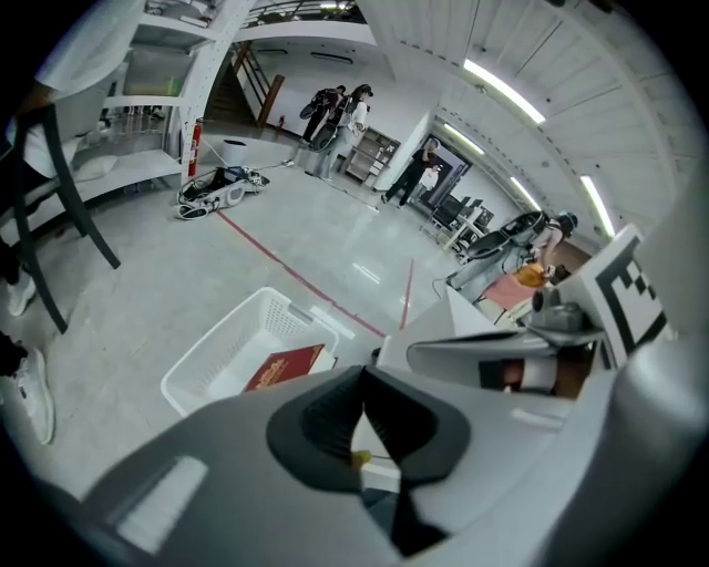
- Along the viewing direction, how far away is the spot at (366, 196) (metres)?
- approximately 2.88 meters
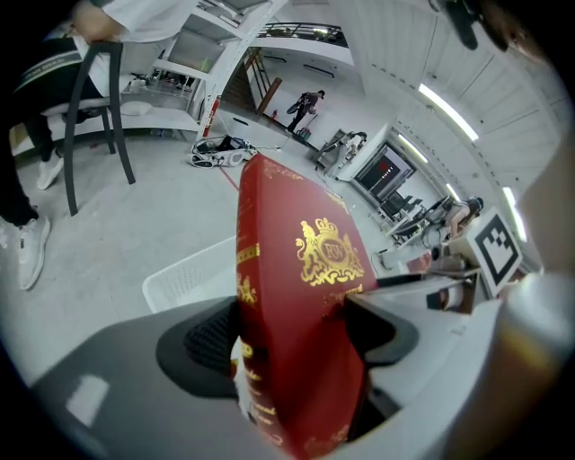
- Along the viewing direction, how far away is the spot at (408, 180) (metres)?
- approximately 4.57 meters
